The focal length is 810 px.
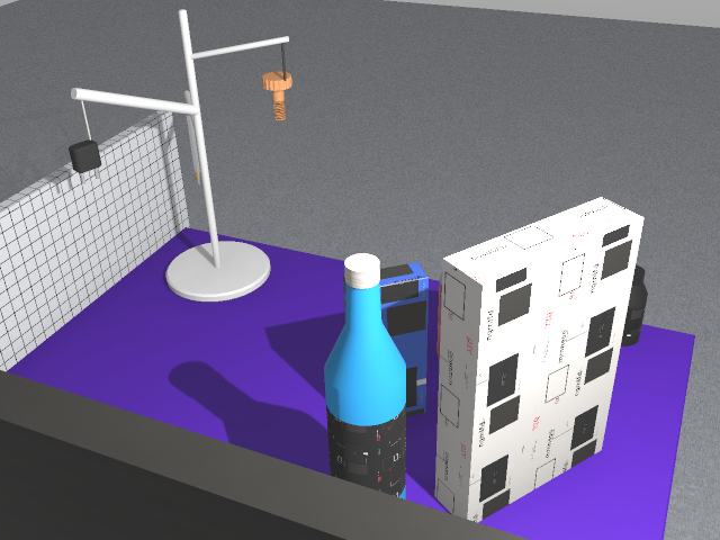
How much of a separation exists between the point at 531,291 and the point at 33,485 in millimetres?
496

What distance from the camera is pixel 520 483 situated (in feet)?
2.75

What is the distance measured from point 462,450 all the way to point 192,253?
0.64m

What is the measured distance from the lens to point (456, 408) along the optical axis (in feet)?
2.50

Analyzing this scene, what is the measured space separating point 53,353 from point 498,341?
0.65 m

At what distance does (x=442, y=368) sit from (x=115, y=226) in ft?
2.10

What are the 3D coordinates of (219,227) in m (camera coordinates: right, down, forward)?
(-0.495, -0.149, 2.864)

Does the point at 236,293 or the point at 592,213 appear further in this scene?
the point at 236,293

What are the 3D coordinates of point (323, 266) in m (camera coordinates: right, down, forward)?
(-0.056, -0.006, 1.253)

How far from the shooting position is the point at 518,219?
2.86 meters

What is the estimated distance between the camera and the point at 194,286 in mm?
1188

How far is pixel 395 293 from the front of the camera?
862 mm

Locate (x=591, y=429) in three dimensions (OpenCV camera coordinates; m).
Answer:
(0.248, 0.171, 0.873)

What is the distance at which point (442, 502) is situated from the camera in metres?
0.85

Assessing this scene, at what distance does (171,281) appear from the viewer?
47.25 inches

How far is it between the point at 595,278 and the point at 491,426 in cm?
16.9

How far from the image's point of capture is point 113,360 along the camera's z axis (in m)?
1.07

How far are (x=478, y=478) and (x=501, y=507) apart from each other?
72 millimetres

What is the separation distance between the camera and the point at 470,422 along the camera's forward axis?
74.7 centimetres
